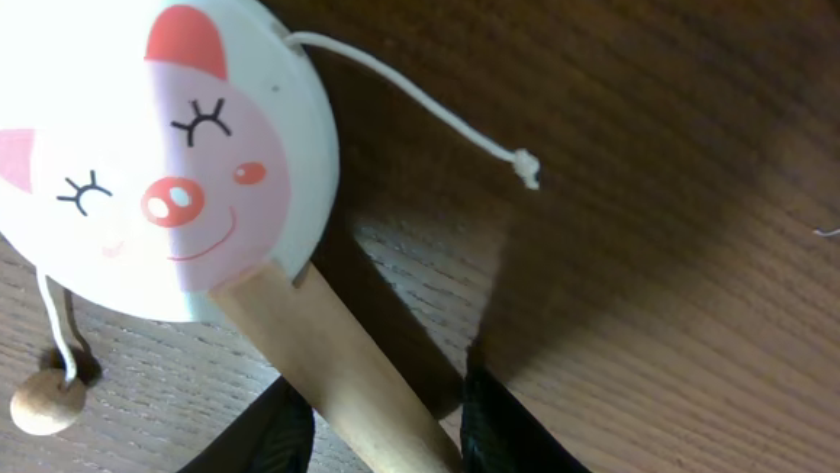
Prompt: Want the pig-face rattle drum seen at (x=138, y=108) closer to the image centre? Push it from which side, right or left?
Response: Left

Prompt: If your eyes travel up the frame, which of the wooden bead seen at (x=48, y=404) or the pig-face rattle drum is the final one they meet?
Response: The pig-face rattle drum

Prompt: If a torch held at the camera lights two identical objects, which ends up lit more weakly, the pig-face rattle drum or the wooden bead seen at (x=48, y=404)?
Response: The wooden bead

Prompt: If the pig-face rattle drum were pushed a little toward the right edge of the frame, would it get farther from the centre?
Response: No

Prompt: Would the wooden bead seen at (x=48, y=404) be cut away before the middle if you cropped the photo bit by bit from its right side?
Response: No

